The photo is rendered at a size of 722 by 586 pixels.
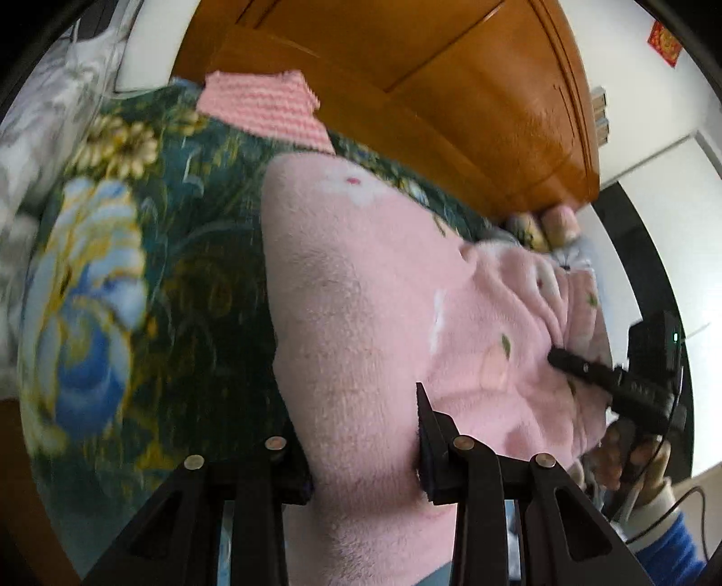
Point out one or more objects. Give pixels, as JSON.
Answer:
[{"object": "pink fleece garment", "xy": [383, 315]}]

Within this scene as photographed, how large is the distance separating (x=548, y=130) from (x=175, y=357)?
91.5 centimetres

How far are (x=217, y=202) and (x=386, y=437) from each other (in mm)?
261

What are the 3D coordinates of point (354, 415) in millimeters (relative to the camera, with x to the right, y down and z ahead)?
(-3, 30, 76)

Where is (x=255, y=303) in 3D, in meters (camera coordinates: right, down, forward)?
(-0.093, -0.008, 0.224)

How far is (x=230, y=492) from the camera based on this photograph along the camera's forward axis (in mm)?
60

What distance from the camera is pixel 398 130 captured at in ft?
1.71

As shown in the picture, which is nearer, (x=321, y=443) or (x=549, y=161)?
(x=321, y=443)

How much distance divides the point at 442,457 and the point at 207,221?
0.26 metres

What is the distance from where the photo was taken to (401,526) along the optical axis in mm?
69

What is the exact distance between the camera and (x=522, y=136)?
54.2cm

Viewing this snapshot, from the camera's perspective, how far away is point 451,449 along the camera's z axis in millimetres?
72

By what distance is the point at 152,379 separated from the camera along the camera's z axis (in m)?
0.15

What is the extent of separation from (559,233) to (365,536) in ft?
3.69

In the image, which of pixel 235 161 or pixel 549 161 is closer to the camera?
pixel 235 161

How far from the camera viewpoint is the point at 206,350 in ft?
0.59

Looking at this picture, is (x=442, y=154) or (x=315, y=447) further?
(x=442, y=154)

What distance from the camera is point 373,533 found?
66 mm
